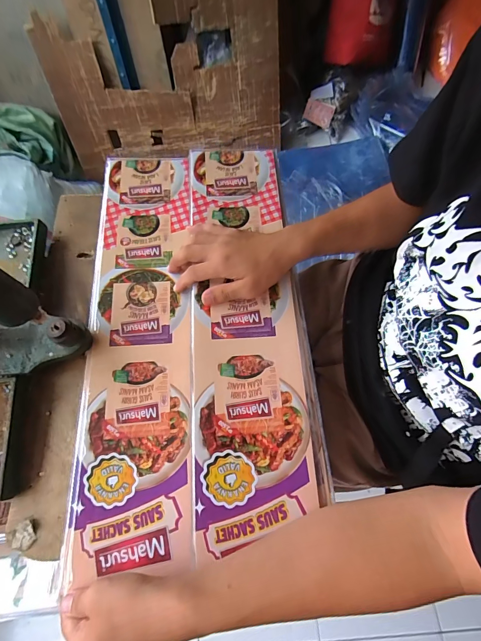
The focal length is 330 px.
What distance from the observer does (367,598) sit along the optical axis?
264 millimetres

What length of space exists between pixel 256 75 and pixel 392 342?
1.304m

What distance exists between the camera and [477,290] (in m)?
0.298

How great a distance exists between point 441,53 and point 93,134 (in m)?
1.784

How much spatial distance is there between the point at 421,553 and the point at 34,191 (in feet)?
4.438

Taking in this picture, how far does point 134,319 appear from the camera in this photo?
1.459 feet

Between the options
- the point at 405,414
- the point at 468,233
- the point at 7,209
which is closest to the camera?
the point at 468,233

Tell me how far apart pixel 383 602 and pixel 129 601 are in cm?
20.7

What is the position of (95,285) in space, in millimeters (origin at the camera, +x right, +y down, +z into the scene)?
(-201, -49, 462)

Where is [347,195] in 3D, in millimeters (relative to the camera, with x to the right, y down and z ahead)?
(426, -496, 1330)

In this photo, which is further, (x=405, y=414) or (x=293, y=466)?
(x=405, y=414)

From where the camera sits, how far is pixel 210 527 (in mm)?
339

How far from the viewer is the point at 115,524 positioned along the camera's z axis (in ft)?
1.179

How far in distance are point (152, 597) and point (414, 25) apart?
2324 millimetres

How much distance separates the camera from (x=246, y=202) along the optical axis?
49.5 cm

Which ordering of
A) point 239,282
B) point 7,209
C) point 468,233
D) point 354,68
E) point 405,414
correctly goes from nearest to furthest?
point 468,233
point 239,282
point 405,414
point 7,209
point 354,68

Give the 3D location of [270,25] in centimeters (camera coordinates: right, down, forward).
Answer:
(10.9, -107.4, 121.5)

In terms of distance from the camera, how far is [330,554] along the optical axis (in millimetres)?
274

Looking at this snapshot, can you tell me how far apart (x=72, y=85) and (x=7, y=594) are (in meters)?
1.537

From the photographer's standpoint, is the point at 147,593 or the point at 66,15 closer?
the point at 147,593

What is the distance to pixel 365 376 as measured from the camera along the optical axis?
0.468 m

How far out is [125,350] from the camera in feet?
1.404
